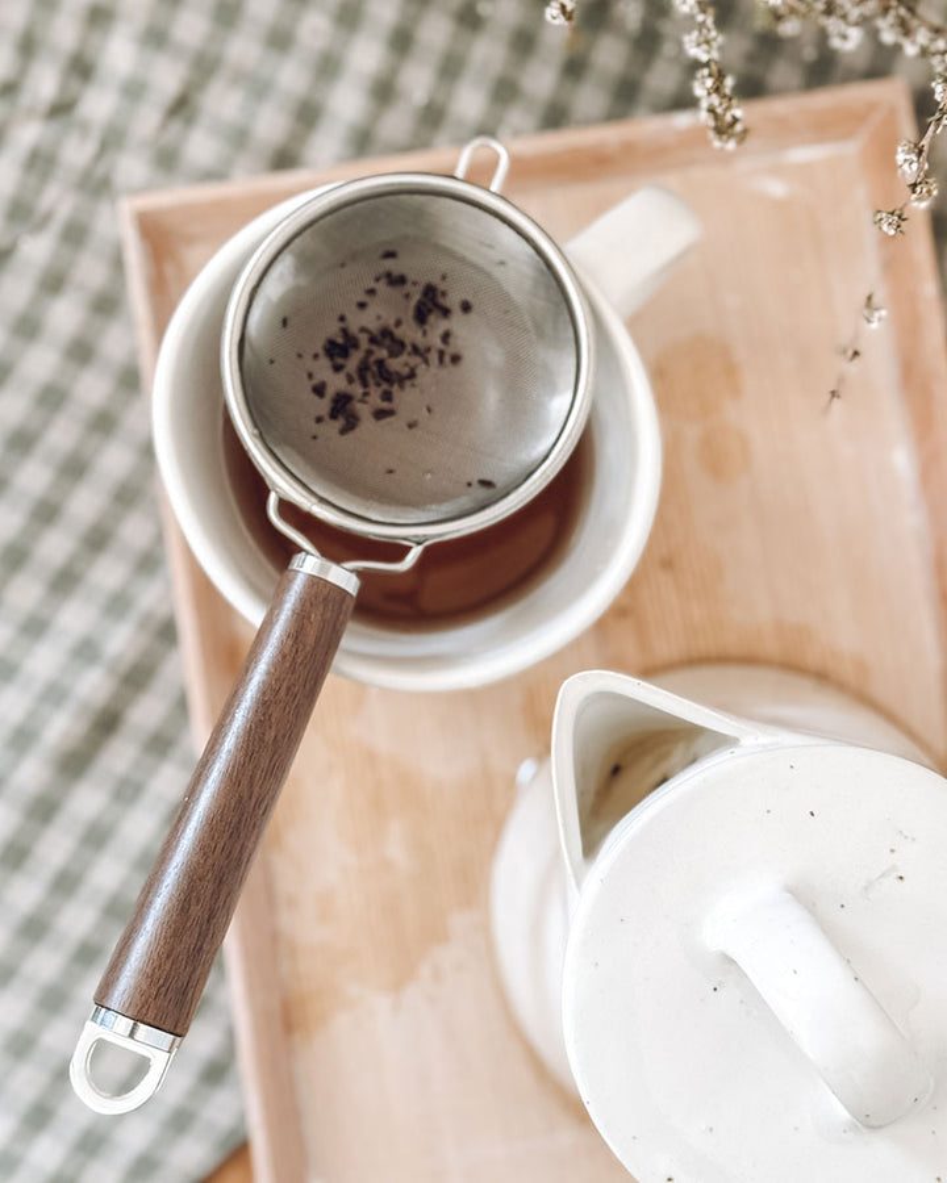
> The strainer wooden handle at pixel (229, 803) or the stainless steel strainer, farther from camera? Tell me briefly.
The stainless steel strainer, I'd say.
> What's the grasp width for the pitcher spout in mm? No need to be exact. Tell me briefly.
Close to 32 mm.
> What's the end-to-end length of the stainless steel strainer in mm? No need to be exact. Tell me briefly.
It comes to about 210 mm.
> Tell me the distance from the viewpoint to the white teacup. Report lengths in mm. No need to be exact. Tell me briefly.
It's roughly 375 mm from the lens.
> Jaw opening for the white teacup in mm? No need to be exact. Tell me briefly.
It's about 100 mm across.
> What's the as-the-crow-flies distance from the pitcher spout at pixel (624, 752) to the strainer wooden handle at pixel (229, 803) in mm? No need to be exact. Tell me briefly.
Estimated: 80 mm.
